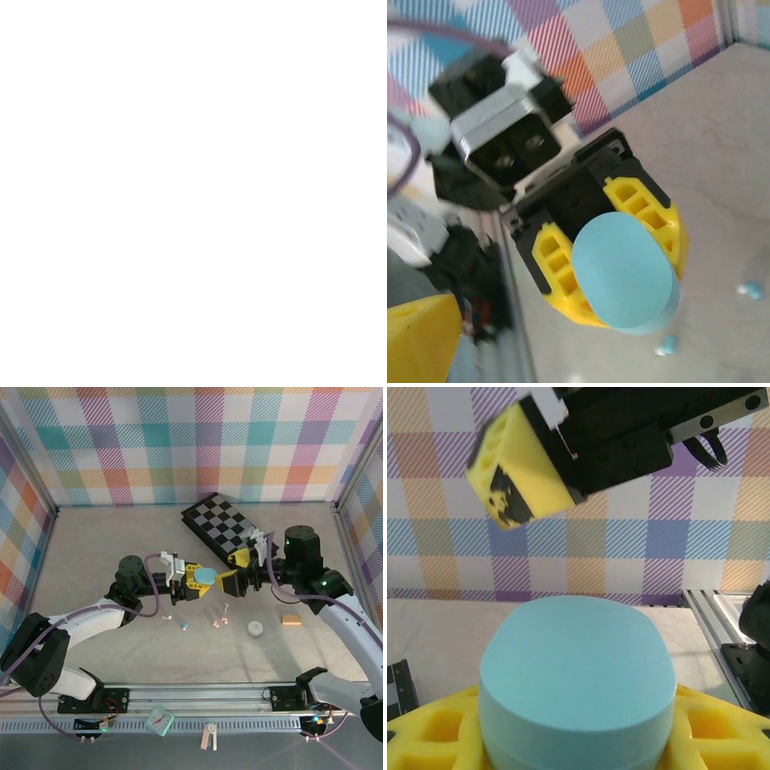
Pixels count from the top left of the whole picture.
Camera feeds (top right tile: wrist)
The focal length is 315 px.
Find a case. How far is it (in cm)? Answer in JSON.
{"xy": [623, 267], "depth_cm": 13.9}
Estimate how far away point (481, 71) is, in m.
0.209
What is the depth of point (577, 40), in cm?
69.1
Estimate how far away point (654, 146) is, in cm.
63.8
